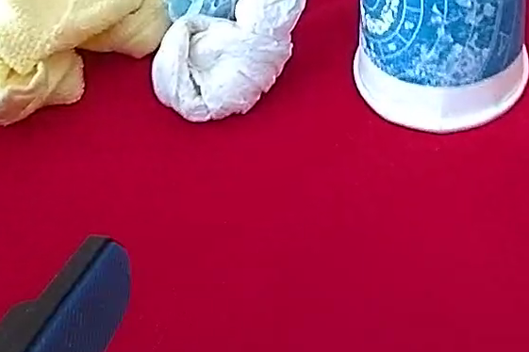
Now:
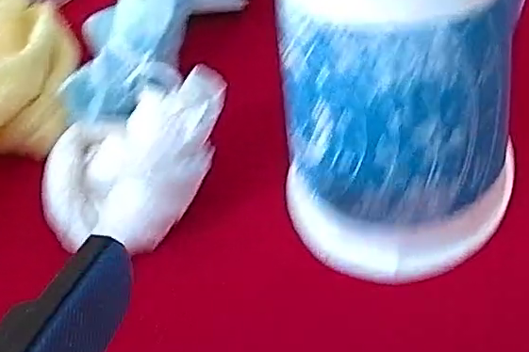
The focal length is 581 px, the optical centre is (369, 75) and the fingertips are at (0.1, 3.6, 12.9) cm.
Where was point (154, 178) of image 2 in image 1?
[251, 54]
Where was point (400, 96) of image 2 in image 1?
out of view
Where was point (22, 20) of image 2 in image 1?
out of view
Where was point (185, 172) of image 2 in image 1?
[275, 51]
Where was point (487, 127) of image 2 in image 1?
[509, 10]
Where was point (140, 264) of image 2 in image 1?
[231, 127]
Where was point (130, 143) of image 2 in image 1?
[235, 24]
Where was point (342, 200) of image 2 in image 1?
[399, 64]
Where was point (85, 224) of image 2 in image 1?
[189, 92]
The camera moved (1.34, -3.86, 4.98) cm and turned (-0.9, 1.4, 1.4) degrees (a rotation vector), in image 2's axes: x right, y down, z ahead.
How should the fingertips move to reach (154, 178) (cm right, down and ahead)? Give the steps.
In image 1: (251, 54)
Lens distortion: large, but it has little effect on this depth
Without the rotation = (251, 54) rotated by (0.9, -1.4, -1.4) degrees = (235, 48)
Parallax in y = 48 - 178 = -130 px
Pixels from centre = 48 - 75 = -27 px
Depth = (focal length * move down - pixels from centre * move ahead) / parallax = (581 * (-3.86) - (-27) * 4.98) / (-130) = (-2242.66 - (-134.46)) / (-130) = -2108.2 / (-130) = 16.2 cm
Right of the camera ≈ -6.4 cm
Down from the camera ≈ 3.0 cm
Offset = (right, down, depth) - fingertips = (-6.4, 3.0, 16.2) - (0.1, 3.6, 12.9) = (-6.5, -0.6, 3.3) cm
Would the fingertips close on that exact spot? no
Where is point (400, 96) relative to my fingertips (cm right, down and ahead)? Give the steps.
In image 1: out of view, so can't triangulate
Estimated depth ≈ 12.0 cm
Right of the camera = (x - centre x) * depth / focal length = (400 - 369) * 12.0 / 581 = 0.6 cm
Down from the camera = (y - centre y) * depth / focal length = (96 - 75) * 12.0 / 581 = 0.4 cm
Offset = (right, down, depth) - fingertips = (0.6, 0.4, 12.0) - (0.1, 3.6, 12.9) = (0.5, -3.2, -0.9) cm
Would the fingertips close on that exact spot? no
